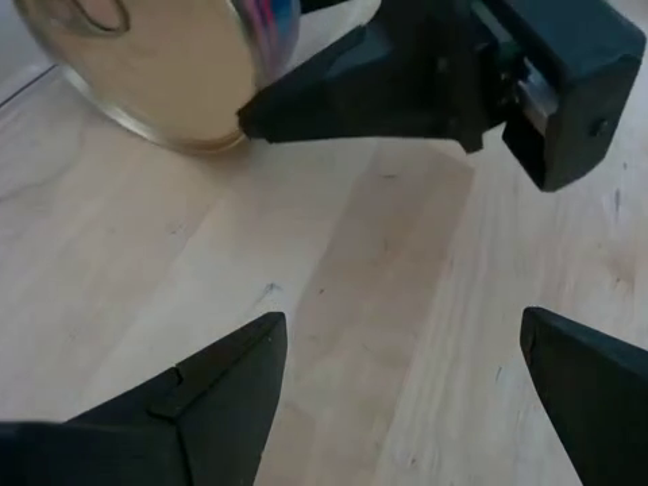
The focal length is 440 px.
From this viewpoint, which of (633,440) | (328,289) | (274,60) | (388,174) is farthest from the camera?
(388,174)

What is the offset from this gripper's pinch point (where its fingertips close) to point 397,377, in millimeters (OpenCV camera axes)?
(7, 29, 50)

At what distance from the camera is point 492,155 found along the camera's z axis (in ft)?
0.70

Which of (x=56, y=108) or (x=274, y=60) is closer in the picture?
(x=274, y=60)

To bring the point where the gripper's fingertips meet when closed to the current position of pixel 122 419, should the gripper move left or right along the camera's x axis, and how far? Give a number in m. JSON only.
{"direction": "left", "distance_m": 0.047}

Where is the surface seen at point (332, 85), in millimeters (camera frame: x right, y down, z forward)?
(3, -48, 134)

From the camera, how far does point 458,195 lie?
199 millimetres

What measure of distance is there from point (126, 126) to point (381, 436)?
152 mm

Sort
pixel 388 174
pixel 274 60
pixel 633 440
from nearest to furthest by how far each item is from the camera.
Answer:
1. pixel 633 440
2. pixel 274 60
3. pixel 388 174

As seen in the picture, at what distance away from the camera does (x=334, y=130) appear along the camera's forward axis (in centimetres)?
14.7

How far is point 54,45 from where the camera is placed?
168 mm

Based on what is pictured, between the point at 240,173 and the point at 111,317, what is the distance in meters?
0.07

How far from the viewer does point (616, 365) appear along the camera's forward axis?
67mm

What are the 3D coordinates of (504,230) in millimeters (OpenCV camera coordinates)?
(84, -6, 196)

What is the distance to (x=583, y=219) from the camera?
208mm

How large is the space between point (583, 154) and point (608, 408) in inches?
2.98

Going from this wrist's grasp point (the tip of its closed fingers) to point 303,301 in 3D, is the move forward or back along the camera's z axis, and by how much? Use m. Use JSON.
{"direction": "forward", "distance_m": 0.056}

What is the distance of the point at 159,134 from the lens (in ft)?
0.59

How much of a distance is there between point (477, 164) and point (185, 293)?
146mm

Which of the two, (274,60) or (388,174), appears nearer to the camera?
(274,60)

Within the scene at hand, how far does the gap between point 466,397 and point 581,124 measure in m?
0.10

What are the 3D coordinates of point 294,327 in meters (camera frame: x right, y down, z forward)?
(-0.010, 0.030, 0.159)

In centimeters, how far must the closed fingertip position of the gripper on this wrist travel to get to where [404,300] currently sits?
6.5

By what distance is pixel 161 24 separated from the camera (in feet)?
0.46

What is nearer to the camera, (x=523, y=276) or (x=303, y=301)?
(x=303, y=301)

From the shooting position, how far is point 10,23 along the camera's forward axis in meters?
0.19

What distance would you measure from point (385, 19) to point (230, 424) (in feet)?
0.36
